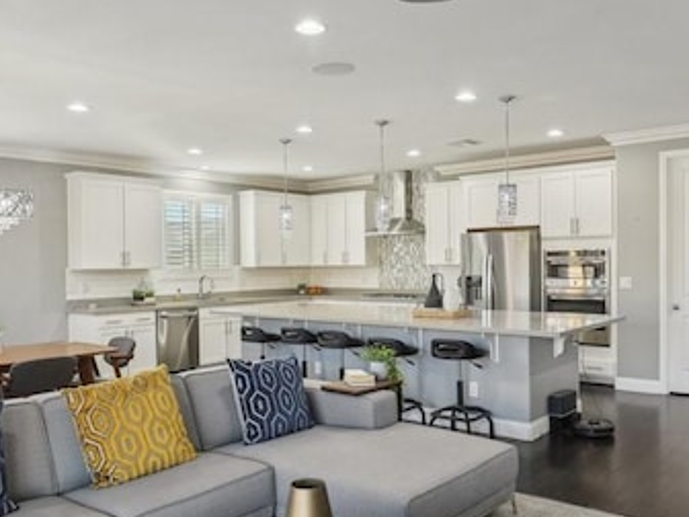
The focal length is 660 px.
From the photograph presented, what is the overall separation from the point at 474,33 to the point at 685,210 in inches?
152

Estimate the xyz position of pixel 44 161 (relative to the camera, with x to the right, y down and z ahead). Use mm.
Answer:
(-3308, -1077, 7378)

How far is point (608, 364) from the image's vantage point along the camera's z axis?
6.95m

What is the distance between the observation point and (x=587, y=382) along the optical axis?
7114mm

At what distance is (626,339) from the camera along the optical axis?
676 centimetres

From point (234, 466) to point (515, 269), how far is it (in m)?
4.83

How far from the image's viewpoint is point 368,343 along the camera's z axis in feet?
19.3

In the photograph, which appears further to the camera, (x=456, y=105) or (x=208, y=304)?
(x=208, y=304)

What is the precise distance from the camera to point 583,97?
17.0 ft

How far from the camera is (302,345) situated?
651cm

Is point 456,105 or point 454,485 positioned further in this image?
point 456,105

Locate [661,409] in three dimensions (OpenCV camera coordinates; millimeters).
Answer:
(2877, 1365, 5924)

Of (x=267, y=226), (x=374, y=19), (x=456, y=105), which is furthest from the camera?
(x=267, y=226)

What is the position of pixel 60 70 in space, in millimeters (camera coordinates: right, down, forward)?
(-1843, -1222, 4342)

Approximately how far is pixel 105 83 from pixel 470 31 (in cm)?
257

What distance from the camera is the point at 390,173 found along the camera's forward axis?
367 inches

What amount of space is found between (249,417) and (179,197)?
5.67 meters

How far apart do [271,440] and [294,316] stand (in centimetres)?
264

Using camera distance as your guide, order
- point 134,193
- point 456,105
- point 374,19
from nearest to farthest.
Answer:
point 374,19, point 456,105, point 134,193

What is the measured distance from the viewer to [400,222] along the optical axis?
23.4 ft

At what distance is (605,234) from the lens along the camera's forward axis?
22.9ft

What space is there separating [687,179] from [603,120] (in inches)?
45.9

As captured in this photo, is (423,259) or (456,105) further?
(423,259)
